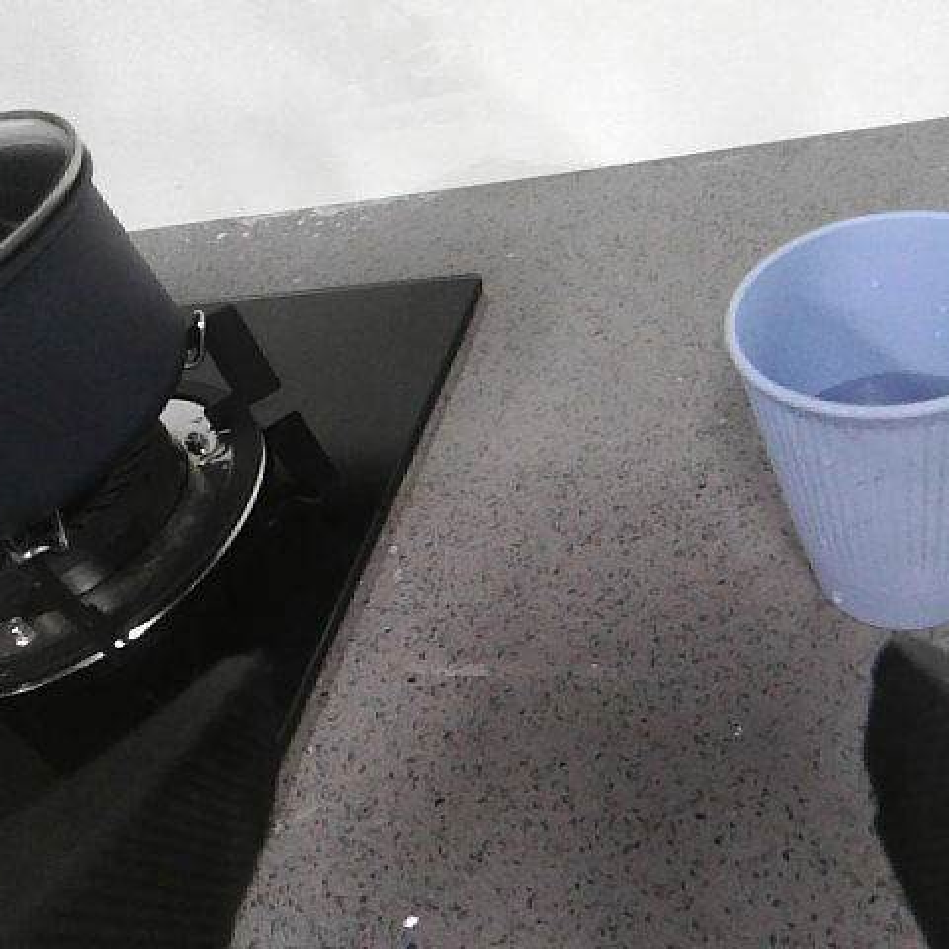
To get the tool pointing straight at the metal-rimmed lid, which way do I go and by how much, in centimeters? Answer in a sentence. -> Shift it 20.9 centimeters left and 4.3 centimeters up.
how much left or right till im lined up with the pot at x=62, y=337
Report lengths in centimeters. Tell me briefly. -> Just about 16.8 centimeters left.
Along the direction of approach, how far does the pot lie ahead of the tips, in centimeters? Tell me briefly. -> Around 22.0 centimeters to go.
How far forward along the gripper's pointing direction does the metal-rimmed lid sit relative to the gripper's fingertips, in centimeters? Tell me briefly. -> About 28.5 centimeters.
